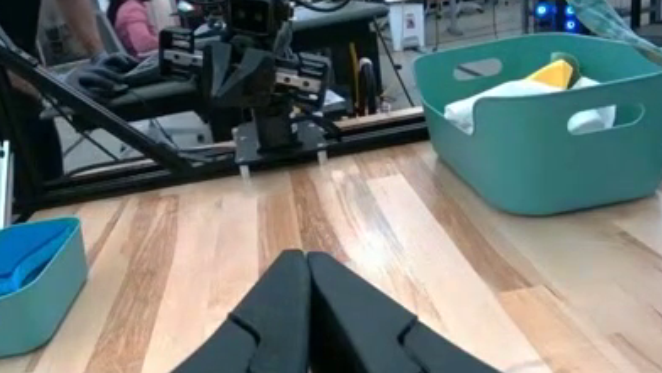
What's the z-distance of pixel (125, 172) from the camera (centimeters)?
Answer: 78.0 cm
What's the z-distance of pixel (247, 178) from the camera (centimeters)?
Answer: 74.1 cm
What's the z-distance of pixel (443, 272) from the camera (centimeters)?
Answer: 46.6 cm
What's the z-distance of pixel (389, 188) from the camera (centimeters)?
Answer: 64.4 cm
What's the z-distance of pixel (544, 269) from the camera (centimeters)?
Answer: 45.1 cm
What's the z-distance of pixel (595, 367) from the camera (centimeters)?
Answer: 34.8 cm
